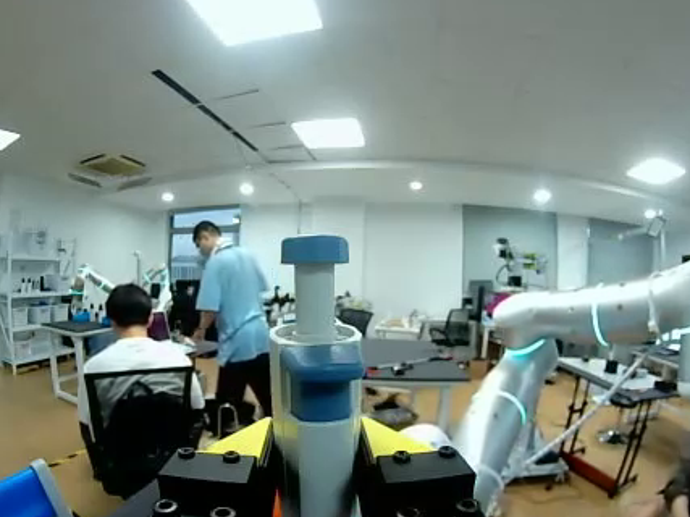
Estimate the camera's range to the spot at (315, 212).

5.435 meters

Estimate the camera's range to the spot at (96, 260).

4.288 meters

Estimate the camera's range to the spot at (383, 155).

3.776 meters

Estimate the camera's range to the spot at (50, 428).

1.706 meters

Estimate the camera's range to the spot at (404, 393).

3.222 meters

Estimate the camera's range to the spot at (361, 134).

3.117 meters

